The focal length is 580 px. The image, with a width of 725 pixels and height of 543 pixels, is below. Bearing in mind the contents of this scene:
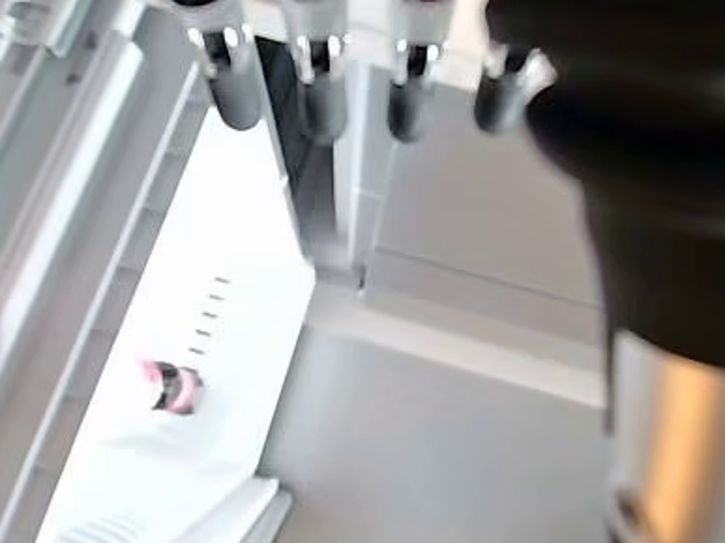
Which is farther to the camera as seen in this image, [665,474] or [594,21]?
[665,474]

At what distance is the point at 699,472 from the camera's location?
2.92 inches

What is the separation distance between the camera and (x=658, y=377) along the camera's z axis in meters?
0.07

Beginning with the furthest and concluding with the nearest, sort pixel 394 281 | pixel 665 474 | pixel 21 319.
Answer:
pixel 394 281 > pixel 21 319 > pixel 665 474

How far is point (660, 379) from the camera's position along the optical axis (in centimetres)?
7.2

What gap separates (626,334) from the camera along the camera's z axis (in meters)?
0.07

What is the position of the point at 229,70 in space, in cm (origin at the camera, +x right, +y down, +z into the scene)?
(-3.4, -5.1, 15.5)

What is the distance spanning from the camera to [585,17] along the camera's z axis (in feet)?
0.19

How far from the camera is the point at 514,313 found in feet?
2.60

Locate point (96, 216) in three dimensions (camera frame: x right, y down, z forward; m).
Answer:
(-0.131, -0.027, 0.297)

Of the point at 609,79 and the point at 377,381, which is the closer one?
the point at 609,79

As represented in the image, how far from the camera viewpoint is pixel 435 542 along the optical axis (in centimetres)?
83.7

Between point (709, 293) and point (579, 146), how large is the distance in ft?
0.07

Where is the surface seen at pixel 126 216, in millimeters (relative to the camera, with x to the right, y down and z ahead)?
(-115, -27, 294)

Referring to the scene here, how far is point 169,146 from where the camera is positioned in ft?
1.02

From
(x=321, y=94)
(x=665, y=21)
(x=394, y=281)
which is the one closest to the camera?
(x=665, y=21)

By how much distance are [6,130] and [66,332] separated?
121 mm

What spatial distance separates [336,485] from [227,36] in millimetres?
813

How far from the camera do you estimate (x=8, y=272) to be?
28.1 centimetres

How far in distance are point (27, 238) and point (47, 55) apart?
11.2 cm

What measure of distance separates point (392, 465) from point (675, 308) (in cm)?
85.1

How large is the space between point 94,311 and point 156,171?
78 millimetres
